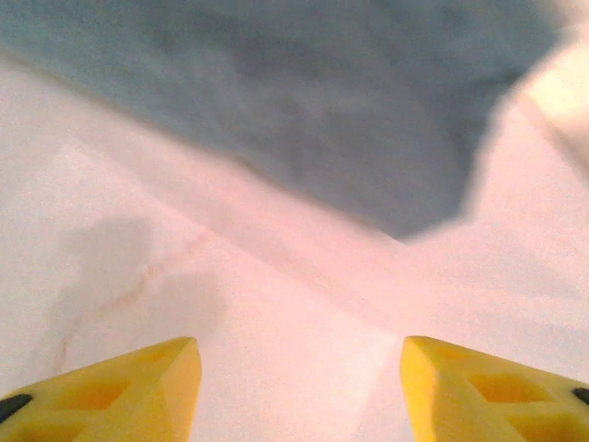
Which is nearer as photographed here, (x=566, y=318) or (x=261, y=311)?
(x=261, y=311)

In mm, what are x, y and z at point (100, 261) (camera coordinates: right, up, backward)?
(-82, -17, -151)

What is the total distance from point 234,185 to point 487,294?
197 millimetres

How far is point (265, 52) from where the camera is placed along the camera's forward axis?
19.0 centimetres

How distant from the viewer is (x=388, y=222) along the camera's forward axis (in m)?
0.220

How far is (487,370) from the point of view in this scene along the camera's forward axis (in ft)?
0.234

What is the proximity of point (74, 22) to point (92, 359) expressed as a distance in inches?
5.56

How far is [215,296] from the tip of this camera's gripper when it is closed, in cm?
8.7

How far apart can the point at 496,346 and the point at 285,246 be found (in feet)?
0.596

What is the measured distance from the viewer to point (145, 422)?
6.4 cm

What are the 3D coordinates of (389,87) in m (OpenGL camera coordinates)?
(0.059, 0.084, -0.226)

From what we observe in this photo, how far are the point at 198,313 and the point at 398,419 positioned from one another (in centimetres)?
13.9

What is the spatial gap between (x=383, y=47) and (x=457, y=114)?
2.88 inches

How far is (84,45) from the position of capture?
6.00 inches

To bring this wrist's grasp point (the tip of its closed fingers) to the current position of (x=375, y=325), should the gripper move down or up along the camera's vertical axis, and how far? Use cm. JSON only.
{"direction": "down", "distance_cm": 2.7}

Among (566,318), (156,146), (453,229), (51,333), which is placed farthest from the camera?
(566,318)

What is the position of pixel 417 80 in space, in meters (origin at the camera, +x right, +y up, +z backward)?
(0.080, 0.092, -0.236)

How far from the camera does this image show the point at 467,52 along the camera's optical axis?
0.854ft

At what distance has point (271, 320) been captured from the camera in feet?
0.601

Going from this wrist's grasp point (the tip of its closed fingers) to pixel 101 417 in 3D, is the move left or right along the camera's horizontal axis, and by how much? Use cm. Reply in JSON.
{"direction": "left", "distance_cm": 3.3}

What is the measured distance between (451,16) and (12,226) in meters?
0.286

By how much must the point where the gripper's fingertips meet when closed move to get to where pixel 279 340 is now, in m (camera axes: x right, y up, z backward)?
(-0.010, -0.026, -0.091)

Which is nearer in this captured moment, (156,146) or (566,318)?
(156,146)

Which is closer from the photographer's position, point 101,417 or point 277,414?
point 101,417

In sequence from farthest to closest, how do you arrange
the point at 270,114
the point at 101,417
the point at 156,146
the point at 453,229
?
the point at 453,229, the point at 270,114, the point at 156,146, the point at 101,417

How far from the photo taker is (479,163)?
0.259 metres

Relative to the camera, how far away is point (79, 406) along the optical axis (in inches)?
2.63
